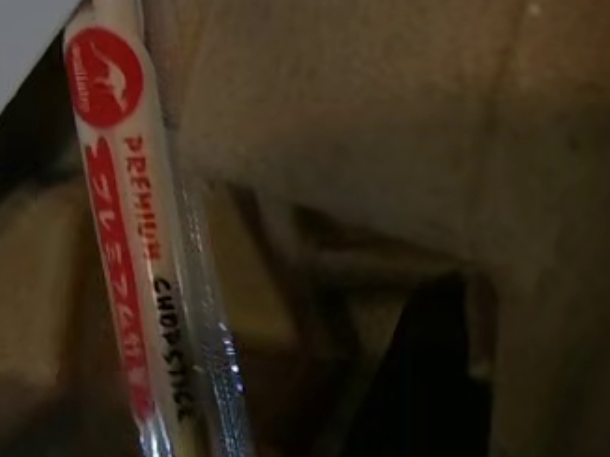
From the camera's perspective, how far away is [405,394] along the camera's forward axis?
2.70 inches

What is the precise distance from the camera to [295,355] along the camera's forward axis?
4.38 inches

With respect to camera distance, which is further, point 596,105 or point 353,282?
point 353,282

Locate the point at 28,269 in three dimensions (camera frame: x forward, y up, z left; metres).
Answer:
(0.124, -0.006, 0.042)

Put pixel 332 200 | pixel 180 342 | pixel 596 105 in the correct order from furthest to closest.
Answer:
pixel 180 342
pixel 332 200
pixel 596 105

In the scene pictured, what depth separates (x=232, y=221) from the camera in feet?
0.347

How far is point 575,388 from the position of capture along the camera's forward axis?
6.2cm

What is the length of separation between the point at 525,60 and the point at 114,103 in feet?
0.195

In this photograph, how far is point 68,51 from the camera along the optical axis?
4.09 inches

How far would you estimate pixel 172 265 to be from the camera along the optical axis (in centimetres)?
10.8

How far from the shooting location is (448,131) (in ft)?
0.216

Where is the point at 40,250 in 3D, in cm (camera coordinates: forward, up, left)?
(12.3, -0.3, 4.0)

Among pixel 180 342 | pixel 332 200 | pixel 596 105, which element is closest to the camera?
pixel 596 105

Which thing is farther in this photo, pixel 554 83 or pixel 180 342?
pixel 180 342

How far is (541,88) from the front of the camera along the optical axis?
2.38 inches

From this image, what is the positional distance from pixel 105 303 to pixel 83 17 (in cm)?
4.4

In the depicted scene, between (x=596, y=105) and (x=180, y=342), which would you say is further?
(x=180, y=342)

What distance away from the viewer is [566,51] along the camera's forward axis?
0.060 meters

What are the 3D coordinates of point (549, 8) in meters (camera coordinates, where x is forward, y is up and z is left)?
(0.061, 0.018, -0.020)

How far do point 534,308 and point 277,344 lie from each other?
5.6cm

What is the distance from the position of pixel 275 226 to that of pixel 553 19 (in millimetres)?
55

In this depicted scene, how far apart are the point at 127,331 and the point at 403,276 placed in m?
0.040
